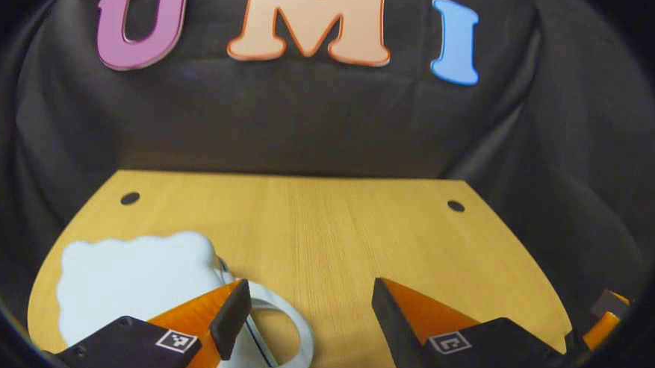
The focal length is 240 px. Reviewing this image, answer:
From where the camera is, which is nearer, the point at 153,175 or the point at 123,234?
the point at 123,234

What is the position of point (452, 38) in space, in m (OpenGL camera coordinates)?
(0.317, 0.411, -0.429)

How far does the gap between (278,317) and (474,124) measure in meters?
0.723

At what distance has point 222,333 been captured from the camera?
0.270 feet

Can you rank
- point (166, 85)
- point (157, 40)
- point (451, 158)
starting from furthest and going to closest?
point (451, 158)
point (166, 85)
point (157, 40)

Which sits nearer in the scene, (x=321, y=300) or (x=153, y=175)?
(x=321, y=300)

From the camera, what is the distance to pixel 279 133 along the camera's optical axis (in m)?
0.529

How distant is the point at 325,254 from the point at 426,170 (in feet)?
1.455

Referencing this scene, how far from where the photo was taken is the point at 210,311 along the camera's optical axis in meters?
0.092

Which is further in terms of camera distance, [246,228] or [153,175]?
[153,175]

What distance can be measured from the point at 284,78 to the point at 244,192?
0.306m

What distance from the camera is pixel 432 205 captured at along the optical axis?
59.9 centimetres

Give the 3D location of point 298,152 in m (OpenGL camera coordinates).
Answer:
(-0.070, 0.087, -0.572)

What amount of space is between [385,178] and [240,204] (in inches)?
15.90

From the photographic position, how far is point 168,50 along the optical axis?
1.091ft

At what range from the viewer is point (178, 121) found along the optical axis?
45.3cm

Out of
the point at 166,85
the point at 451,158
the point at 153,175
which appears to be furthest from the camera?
the point at 451,158

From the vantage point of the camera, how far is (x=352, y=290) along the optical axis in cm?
35.0

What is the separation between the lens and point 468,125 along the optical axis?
1.931ft

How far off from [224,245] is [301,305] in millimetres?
185

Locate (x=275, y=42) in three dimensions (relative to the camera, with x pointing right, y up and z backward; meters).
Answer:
(-0.096, 0.315, -0.385)

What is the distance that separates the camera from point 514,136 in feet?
2.092

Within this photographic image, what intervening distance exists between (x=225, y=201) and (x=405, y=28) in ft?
1.991
